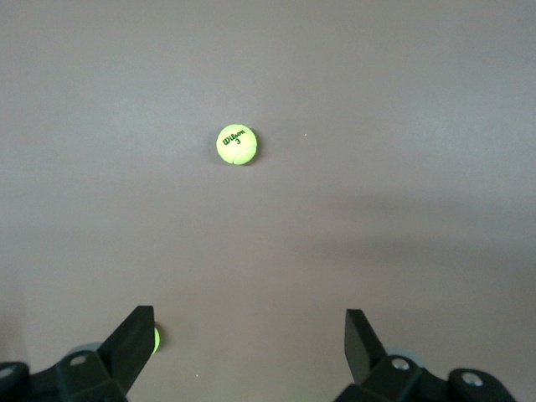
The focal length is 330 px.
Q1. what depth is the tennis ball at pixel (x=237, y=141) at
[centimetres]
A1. 53.4

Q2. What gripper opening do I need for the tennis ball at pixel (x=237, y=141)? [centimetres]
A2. 6.6

